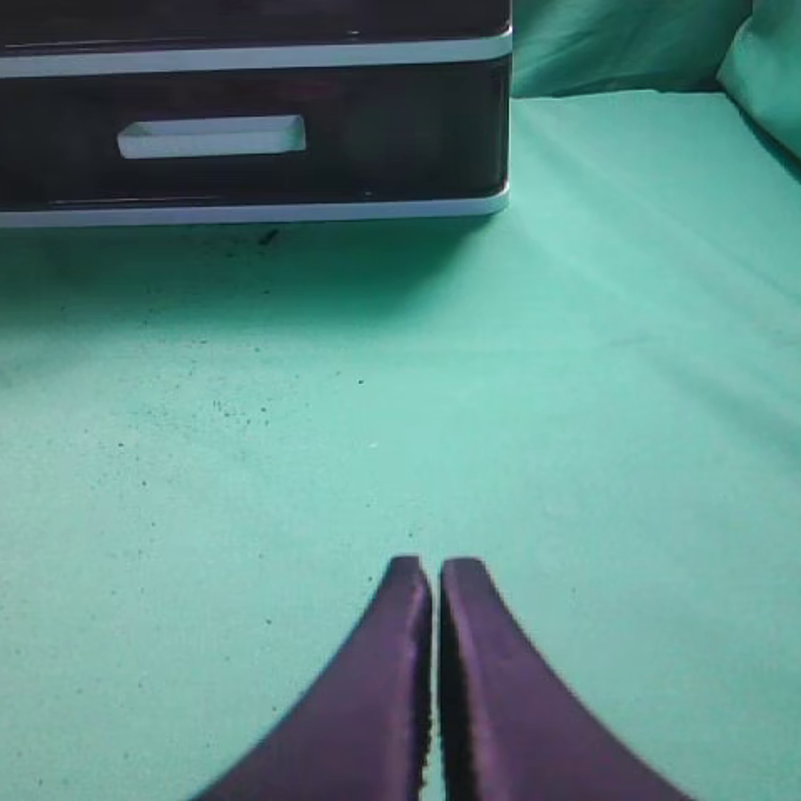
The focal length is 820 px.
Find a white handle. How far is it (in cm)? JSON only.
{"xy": [226, 134], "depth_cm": 45.5}
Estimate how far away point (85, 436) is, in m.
0.354
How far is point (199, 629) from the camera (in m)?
0.273
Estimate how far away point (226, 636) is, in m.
0.270
